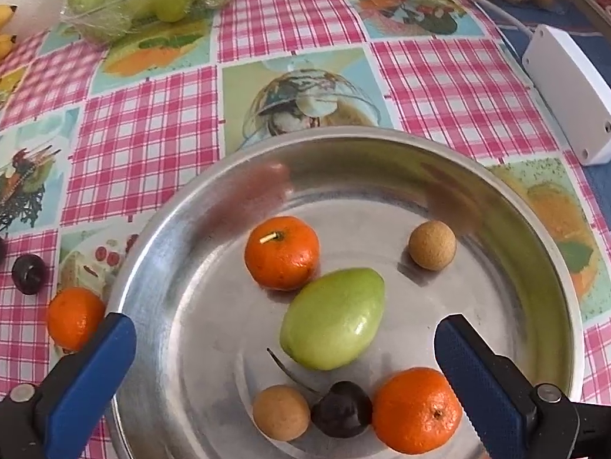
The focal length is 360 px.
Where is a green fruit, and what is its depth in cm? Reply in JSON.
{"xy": [332, 319], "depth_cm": 14.8}
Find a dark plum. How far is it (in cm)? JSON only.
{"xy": [342, 408], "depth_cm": 14.1}
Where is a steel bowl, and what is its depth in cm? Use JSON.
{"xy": [534, 242], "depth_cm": 15.2}
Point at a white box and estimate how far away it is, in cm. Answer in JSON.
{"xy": [578, 101], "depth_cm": 19.2}
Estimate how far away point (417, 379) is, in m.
0.133
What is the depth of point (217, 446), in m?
0.152
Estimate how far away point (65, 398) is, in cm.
6.3
